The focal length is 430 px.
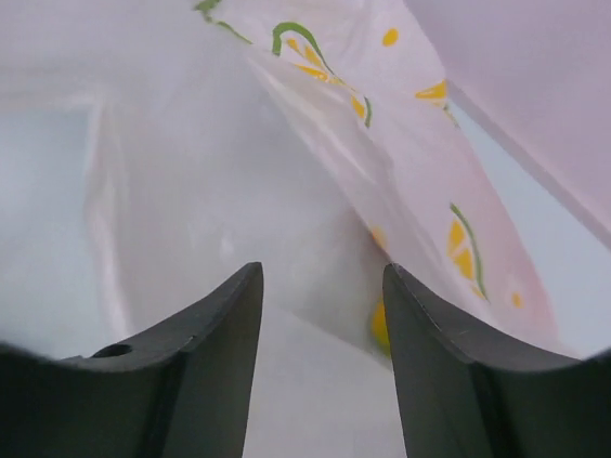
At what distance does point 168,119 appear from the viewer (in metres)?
0.383

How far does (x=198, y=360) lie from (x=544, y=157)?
49.7 centimetres

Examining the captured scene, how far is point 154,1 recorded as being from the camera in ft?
1.318

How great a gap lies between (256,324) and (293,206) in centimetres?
25.7

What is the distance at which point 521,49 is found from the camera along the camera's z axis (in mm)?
403

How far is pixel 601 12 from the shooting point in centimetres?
33.9

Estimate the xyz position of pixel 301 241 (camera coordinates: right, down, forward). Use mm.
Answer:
(-4, 11, 381)

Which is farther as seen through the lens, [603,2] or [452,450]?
[603,2]

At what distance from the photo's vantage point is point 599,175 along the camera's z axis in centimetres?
44.0

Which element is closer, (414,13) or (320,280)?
(320,280)

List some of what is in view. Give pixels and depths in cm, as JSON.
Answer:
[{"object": "bag", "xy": [191, 179], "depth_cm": 37.2}]

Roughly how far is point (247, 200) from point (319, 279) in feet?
0.308

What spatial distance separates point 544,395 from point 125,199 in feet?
1.170

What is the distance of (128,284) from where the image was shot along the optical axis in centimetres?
33.5

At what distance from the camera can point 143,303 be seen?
33.3cm

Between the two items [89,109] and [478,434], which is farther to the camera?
[89,109]

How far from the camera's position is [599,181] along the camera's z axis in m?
0.444

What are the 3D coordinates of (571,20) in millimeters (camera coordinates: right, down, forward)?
(232, -183, 357)
